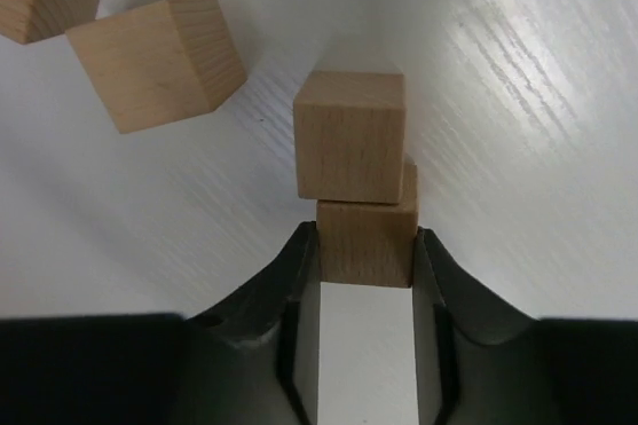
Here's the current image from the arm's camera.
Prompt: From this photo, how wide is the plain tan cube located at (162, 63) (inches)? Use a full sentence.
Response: The estimated width of the plain tan cube located at (162, 63) is 1.5 inches.

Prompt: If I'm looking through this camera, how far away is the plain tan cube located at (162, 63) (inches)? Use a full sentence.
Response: The estimated depth of the plain tan cube located at (162, 63) from the camera is 4.4 inches.

